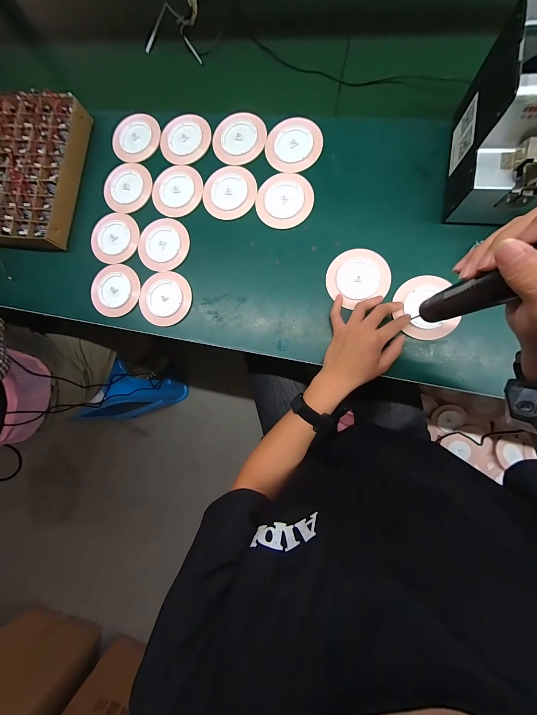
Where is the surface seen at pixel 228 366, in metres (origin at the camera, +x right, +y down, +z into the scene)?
(-0.266, 0.060, 1.698)

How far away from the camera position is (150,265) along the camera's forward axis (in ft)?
1.59

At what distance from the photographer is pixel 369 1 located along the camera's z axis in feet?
1.54

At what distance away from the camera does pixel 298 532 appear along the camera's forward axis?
261 mm

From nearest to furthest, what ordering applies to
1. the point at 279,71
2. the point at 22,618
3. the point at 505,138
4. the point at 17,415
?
the point at 505,138, the point at 279,71, the point at 17,415, the point at 22,618

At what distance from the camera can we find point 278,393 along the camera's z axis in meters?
0.57

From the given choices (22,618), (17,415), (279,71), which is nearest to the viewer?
(279,71)

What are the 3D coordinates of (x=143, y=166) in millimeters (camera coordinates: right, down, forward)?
(-247, -376, 503)

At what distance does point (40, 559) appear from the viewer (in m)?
1.38

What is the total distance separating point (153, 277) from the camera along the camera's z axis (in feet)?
1.58

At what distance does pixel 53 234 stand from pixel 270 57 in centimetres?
54.6

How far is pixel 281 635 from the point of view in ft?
0.60

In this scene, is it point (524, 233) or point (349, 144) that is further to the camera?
point (349, 144)

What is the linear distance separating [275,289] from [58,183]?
0.47m

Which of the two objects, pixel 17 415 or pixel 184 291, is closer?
pixel 184 291

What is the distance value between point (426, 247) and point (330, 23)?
488 mm

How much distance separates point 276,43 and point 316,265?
1.525 ft

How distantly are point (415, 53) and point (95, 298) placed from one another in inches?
28.88

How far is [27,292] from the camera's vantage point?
0.53 m

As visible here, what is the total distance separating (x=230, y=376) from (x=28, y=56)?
1484 millimetres

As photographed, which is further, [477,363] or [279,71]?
[279,71]

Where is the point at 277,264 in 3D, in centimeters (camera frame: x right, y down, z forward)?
(1.6, -16.4, 45.3)

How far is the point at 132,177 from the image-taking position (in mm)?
504
